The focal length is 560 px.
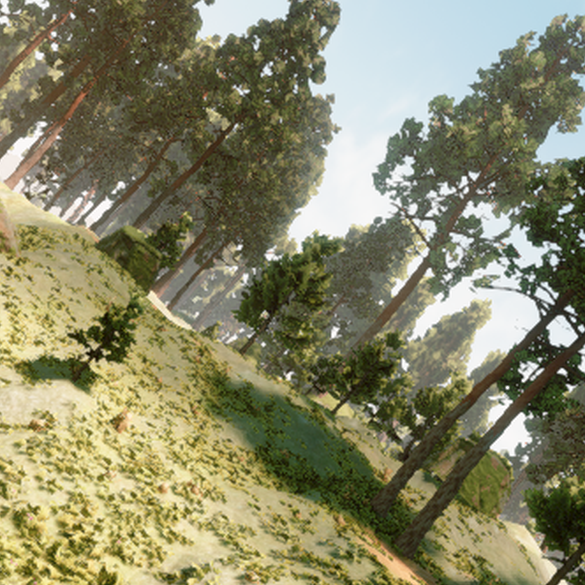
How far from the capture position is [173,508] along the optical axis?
611 inches

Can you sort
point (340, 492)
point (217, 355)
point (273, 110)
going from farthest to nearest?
point (273, 110), point (217, 355), point (340, 492)

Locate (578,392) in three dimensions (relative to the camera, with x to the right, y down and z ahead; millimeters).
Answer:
(40005, 14592, 83100)

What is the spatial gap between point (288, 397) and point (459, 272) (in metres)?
38.2

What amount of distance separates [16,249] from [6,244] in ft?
2.07

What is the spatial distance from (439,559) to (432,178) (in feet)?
180

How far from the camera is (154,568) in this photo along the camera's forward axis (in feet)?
42.8

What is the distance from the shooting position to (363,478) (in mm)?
27722

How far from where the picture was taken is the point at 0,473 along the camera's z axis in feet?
43.5

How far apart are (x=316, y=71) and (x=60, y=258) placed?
33018 mm

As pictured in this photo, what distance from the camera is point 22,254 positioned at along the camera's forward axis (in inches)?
1101

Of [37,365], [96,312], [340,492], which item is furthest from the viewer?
[96,312]

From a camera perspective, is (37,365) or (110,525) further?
(37,365)

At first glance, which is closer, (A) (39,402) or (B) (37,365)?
(A) (39,402)

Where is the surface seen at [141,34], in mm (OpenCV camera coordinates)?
(-14942, -24745, 56209)

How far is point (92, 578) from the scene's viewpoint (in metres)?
11.4

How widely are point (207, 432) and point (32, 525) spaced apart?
9.47 meters

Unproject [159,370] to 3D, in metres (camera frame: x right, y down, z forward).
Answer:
(-6.07, 3.60, 24.68)

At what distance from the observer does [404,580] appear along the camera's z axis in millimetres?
17059

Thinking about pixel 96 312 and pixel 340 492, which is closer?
pixel 340 492

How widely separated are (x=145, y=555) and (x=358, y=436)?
23.1 metres

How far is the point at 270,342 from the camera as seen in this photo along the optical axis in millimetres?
65501

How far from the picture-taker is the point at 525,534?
40702mm
